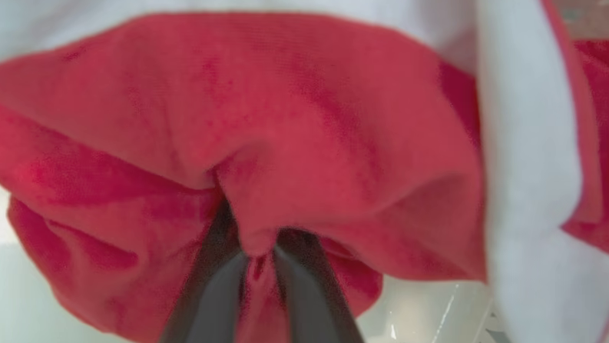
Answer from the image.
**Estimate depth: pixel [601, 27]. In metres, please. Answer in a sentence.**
The camera is separated from pixel [601, 27] by 0.112 metres.

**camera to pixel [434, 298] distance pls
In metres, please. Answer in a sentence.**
By my estimate, pixel [434, 298] is 0.172 metres from the camera.

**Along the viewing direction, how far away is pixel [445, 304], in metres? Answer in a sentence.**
The depth of pixel [445, 304] is 0.174 metres.

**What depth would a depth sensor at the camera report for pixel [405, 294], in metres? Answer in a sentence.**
The estimated depth of pixel [405, 294] from the camera is 0.170 metres.

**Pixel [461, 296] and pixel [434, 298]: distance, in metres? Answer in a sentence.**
The Euclidean distance from pixel [461, 296] to pixel [434, 298] measures 0.012 metres.

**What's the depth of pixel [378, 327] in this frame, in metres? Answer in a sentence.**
The range from the camera to pixel [378, 327] is 0.172 metres.

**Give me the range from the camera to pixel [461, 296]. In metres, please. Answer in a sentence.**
The z-distance from the camera to pixel [461, 296] is 0.172 metres.

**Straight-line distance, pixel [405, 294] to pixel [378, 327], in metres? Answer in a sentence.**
The distance from pixel [405, 294] to pixel [378, 327] is 0.019 metres.

